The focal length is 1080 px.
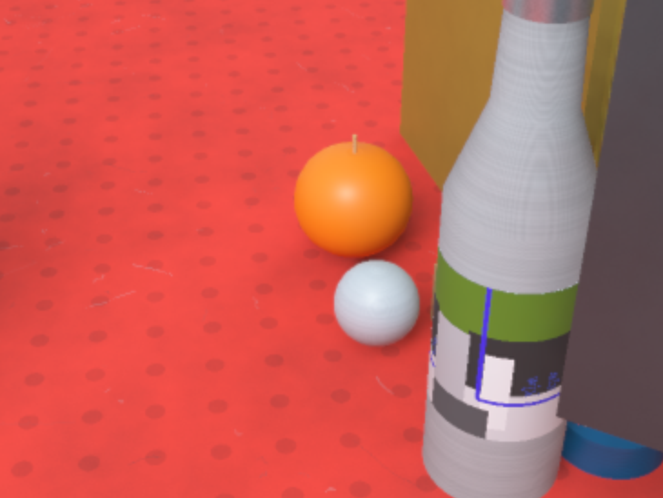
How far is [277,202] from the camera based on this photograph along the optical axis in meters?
0.656

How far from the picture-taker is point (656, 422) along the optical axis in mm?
316

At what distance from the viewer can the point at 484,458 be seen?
17.61 inches

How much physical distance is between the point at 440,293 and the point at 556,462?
0.100 metres

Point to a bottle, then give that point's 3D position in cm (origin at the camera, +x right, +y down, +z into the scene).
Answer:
(514, 244), at (6.5, -0.2, 38.5)

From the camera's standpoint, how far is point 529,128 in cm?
37.3

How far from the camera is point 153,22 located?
87.5cm

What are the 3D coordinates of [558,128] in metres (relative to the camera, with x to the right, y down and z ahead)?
(0.078, -0.042, 0.373)

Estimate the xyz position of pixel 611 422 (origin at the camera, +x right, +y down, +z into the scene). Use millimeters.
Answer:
(83, 51, 324)

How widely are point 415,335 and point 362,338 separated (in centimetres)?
3.7

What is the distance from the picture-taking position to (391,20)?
880 millimetres

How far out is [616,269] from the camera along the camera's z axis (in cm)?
29.5

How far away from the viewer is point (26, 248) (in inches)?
24.20

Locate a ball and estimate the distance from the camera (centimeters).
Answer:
[376,302], 52.1 centimeters
